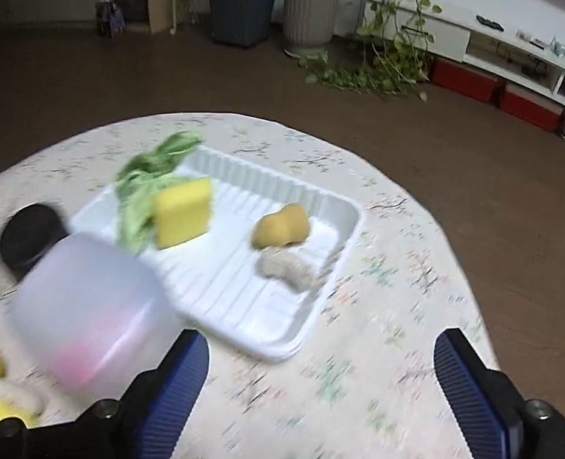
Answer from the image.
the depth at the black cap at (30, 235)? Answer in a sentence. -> The depth is 24.0 cm.
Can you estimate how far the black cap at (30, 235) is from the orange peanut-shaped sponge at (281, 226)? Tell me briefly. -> Approximately 22.9 cm.
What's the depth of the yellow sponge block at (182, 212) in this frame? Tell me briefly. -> 34.9 cm.
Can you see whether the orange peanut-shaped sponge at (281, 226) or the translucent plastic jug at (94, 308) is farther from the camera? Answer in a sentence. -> It would be the orange peanut-shaped sponge.
